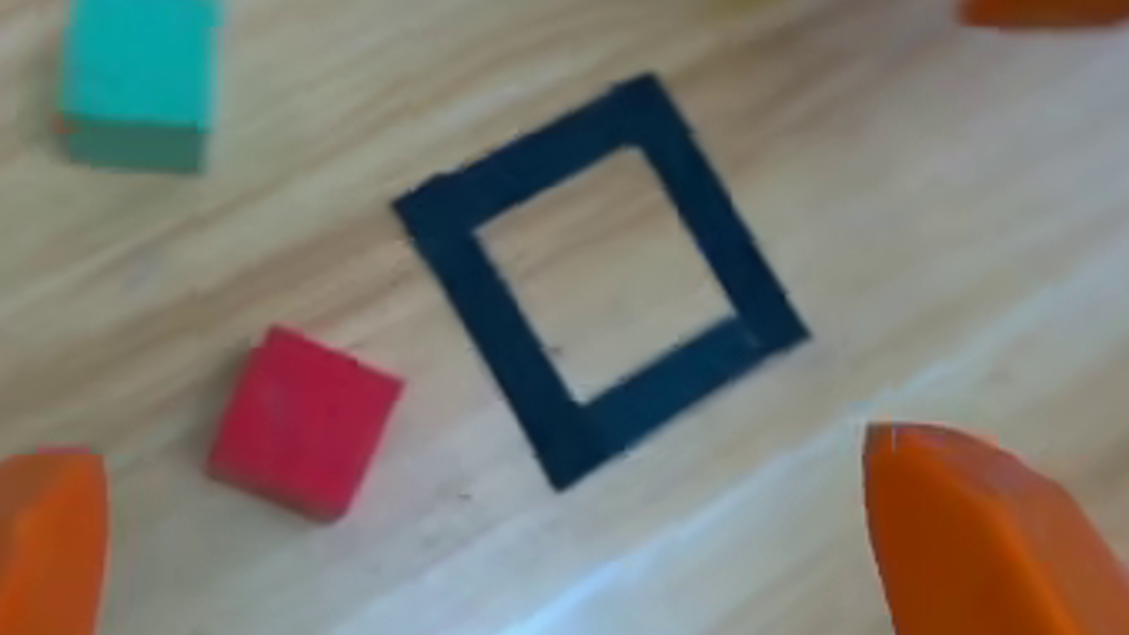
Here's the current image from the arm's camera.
Want the red cube at 312,409 closer to the image centre? Push it from which side, right or left?
Left
Would 'it's to the right of the teal-green cube at 138,51' be a correct hint for locating the red cube at 312,409 in this photo?
Yes
Trimming the image upward from its lower edge, which of the teal-green cube at 138,51 or the red cube at 312,409 is the last to be trimmed off?
The teal-green cube
